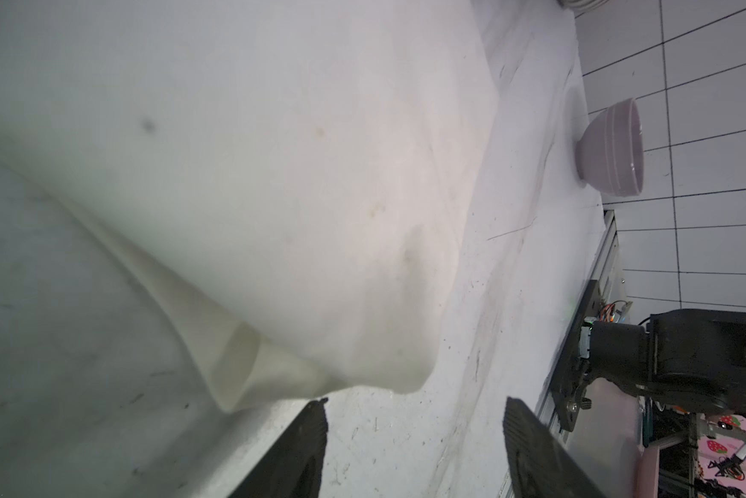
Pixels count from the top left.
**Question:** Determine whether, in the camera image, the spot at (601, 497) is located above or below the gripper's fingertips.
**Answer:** below

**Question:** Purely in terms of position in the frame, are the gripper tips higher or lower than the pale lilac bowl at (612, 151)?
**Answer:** lower

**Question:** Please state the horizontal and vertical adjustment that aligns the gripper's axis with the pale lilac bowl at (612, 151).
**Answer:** 25.1 centimetres to the right, then 3.1 centimetres up

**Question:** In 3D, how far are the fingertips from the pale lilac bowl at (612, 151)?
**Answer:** 38.8 centimetres

